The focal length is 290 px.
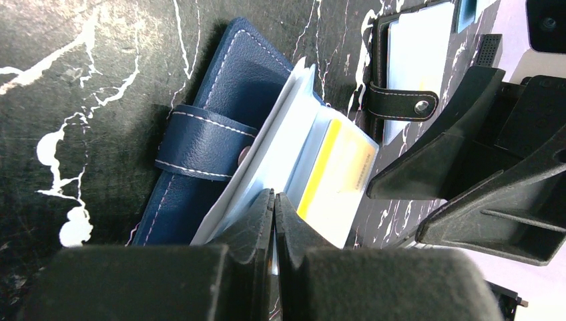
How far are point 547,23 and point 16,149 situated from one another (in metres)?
0.27

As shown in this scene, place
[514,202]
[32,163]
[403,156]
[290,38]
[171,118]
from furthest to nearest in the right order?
1. [403,156]
2. [514,202]
3. [290,38]
4. [171,118]
5. [32,163]

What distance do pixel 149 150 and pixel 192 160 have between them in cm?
1.6

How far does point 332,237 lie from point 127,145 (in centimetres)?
13.0

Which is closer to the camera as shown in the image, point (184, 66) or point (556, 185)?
point (184, 66)

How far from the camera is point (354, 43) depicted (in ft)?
0.60

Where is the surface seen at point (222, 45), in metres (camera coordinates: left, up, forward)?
(0.020, 0.043, 0.106)

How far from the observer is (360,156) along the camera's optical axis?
0.18 meters

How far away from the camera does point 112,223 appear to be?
9.5 centimetres

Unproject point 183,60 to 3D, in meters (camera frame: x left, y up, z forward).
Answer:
(0.032, 0.035, 0.099)

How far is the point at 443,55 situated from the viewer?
0.29m

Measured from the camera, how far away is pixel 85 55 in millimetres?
77

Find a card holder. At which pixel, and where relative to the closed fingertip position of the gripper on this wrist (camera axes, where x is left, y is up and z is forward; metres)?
(233, 86), offset (0.015, 0.048, -0.036)

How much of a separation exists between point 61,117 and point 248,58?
6.8cm

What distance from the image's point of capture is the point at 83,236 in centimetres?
8.9

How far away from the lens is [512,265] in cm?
59.4

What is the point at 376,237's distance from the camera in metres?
0.33

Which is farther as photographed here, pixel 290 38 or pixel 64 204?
pixel 290 38
